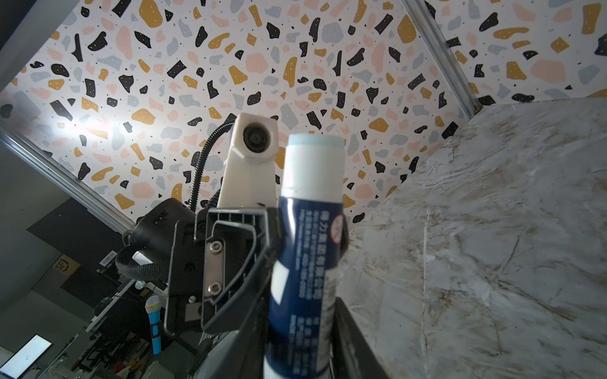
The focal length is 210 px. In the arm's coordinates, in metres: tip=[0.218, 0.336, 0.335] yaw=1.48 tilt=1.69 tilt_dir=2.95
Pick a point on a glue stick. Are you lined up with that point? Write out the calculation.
Glue stick: at (304, 274)
Going straight down, the gripper lands at: (296, 309)
Offset right in the picture ≈ 0.019 m
Offset up in the picture ≈ -0.013 m, ignoring height (the point only appears above the landing spot because of the viewpoint)
Picture right, in the arm's axes = (cos(yaw), sin(yaw)) = (cos(1.48), sin(1.48)) = (0.091, 0.996)
Picture up, in the arm's axes = (-sin(yaw), cos(yaw)) = (-0.996, 0.091)
Move = offset right · picture right + offset up · picture up = 0.019 · (0.091, 0.996) + (-0.013) · (-0.996, 0.091) = (0.015, 0.018) m
New position = tip + move = (0.218, 0.336) + (0.015, 0.018) = (0.233, 0.354) m
Length of the move = √(0.015² + 0.018²) = 0.023 m
Lined up (within 0.02 m)? 0.023 ≥ 0.02, so no
